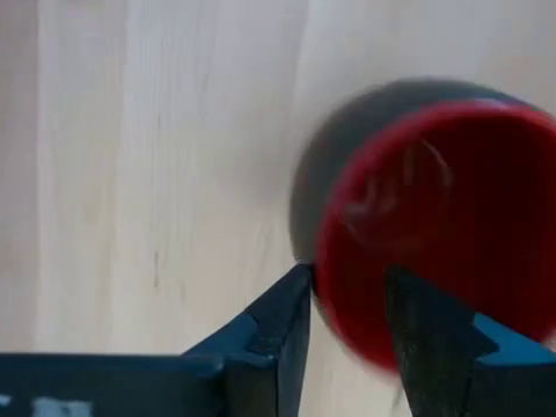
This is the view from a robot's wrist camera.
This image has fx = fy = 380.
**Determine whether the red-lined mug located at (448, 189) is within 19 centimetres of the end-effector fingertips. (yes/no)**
Yes.

